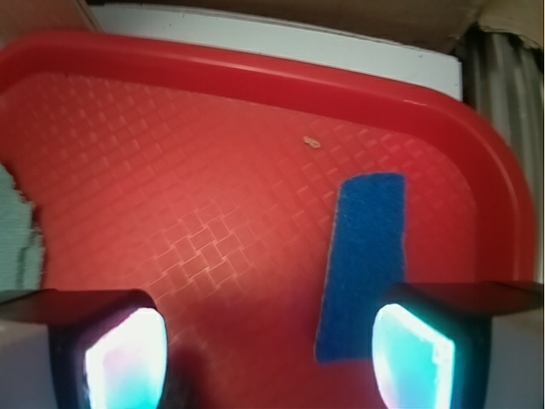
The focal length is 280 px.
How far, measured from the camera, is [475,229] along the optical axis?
0.13 meters

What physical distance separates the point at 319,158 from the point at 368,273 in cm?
5.6

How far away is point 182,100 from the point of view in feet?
0.46

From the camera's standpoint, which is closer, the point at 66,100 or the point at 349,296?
the point at 349,296

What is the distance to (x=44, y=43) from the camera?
134 millimetres

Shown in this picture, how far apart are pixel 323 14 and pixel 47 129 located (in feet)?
0.54

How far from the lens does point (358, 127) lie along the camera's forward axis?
136 mm

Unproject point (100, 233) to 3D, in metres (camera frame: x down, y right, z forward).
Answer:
(0.011, -0.071, 0.124)

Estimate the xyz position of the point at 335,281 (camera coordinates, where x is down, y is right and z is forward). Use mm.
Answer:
(29, 30, 109)

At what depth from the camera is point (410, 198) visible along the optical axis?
0.13 m

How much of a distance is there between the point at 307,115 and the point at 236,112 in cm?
3.5

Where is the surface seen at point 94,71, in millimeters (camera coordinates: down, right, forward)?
(-71, -85, 139)

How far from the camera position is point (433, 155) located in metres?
0.13

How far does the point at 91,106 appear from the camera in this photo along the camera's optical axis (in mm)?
139

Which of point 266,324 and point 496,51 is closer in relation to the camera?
point 266,324

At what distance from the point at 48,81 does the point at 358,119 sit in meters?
0.17

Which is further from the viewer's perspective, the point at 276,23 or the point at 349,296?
the point at 276,23

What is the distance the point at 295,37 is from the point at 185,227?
11.7 cm

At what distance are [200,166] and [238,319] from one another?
0.230 feet

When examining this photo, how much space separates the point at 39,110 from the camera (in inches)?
5.48

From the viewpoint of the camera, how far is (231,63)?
128 mm
